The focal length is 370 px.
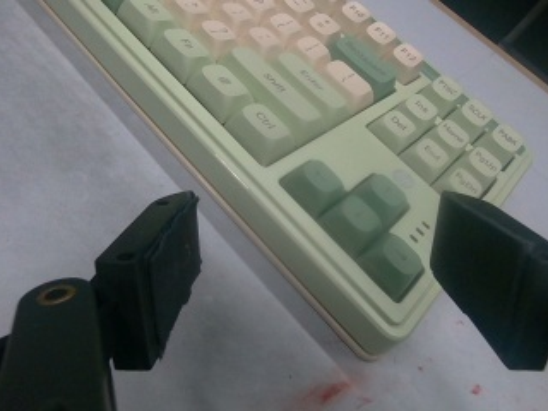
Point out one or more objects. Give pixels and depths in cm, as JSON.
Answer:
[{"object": "white mat", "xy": [28, 154], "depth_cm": 12.7}, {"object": "dark green arrow keys", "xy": [358, 213], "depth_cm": 12.5}]

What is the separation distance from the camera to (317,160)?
0.136 metres

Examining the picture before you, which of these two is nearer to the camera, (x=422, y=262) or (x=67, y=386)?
(x=67, y=386)

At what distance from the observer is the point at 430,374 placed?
5.23 inches

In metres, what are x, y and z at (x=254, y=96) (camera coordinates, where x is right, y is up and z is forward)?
(-0.008, 0.044, 0.148)

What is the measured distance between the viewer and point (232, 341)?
0.116 meters

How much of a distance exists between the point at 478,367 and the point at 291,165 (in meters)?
0.108

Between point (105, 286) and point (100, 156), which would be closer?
point (105, 286)

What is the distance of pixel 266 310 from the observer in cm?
12.6

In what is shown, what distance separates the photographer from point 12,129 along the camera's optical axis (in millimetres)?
131

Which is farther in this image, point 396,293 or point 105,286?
point 396,293

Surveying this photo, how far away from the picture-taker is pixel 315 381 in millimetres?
117

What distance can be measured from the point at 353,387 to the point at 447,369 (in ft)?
0.139

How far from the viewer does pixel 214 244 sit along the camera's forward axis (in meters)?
0.133

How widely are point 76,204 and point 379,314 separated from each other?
0.105 m

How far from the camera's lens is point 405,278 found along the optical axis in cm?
11.8

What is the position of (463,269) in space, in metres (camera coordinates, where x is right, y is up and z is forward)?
(0.044, -0.015, 0.085)

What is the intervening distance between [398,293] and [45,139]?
133 millimetres
